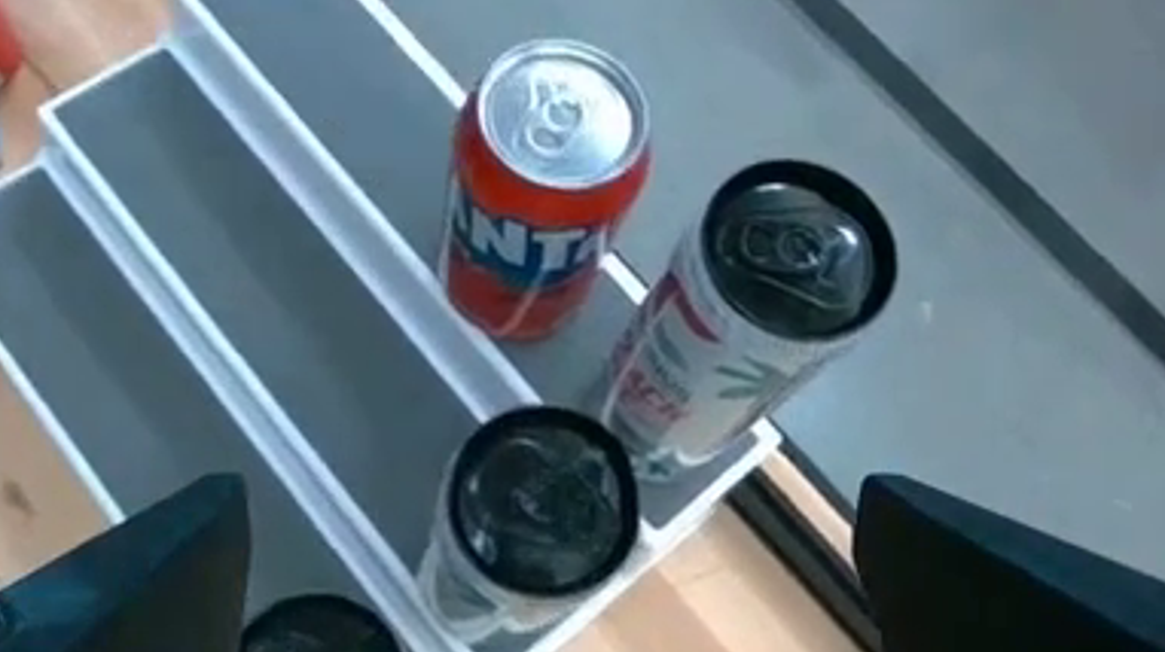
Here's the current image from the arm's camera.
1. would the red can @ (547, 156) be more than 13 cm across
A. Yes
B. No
B
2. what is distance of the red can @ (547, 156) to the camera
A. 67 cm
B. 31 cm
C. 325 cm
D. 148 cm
B
